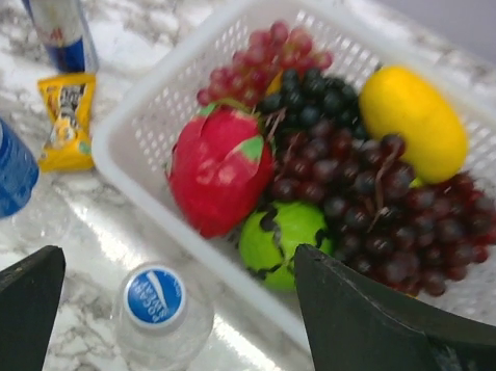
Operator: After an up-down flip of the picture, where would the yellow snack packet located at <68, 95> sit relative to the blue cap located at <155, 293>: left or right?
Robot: Left.
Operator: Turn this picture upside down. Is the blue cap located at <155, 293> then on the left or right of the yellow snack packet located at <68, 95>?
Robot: Left.
